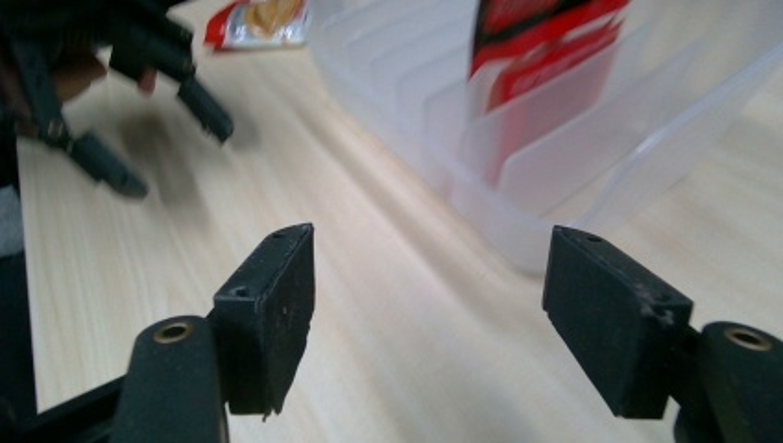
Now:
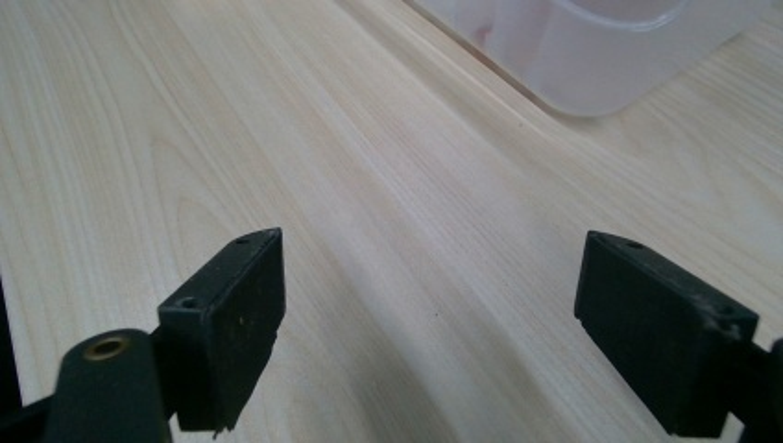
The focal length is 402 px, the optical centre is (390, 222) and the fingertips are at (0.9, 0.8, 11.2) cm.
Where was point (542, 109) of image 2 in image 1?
[500, 262]
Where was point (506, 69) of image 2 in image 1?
[469, 220]
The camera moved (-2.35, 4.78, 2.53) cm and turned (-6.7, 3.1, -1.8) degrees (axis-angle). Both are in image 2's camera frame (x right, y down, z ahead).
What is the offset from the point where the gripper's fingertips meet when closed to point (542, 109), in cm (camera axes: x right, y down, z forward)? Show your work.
In image 1: (500, 262)
Lens distortion: small
With the camera's turn undone = (500, 262) rotated by (6.7, -3.1, 1.8) degrees = (476, 218)
Disparity in y = 218 - 109 = 109 px
Pixels from centre = 218 - 222 = -4 px
Depth = (focal length * move down - pixels from centre * move ahead) / disparity = (402 * 4.78 - (-4) * 2.53) / 109 = (1921.56 - (-10.12)) / 109 = 1931.68 / 109 = 17.7 cm
Right of the camera = (x - centre x) * depth / focal length = (542 - 390) * 17.7 / 402 = 6.7 cm
Down from the camera = (y - centre y) * depth / focal length = (109 - 222) * 17.7 / 402 = -5.0 cm
From the fingertips = (right, down, depth) - fingertips = (6.7, -5.0, 17.7) - (0.9, 0.8, 11.2) = (5.8, -5.8, 6.5) cm
Between the fingers? no
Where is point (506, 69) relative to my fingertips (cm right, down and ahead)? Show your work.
In image 1: (469, 220)
Lens distortion: small
With the camera's turn undone = (469, 220) rotated by (6.7, -3.1, 1.8) degrees = (448, 175)
Disparity in y = 175 - 69 = 106 px
Pixels from centre = 175 - 222 = -47 px
Depth = (focal length * move down - pixels from centre * move ahead) / disparity = (402 * 4.78 - (-47) * 2.53) / 106 = (1921.56 - (-118.91)) / 106 = 2040.47 / 106 = 19.2 cm
Right of the camera = (x - centre x) * depth / focal length = (506 - 390) * 19.2 / 402 = 5.5 cm
Down from the camera = (y - centre y) * depth / focal length = (69 - 222) * 19.2 / 402 = -7.3 cm
From the fingertips = (right, down, depth) - fingertips = (5.5, -7.3, 19.2) - (0.9, 0.8, 11.2) = (4.6, -8.1, 8.0) cm
Between the fingers? no
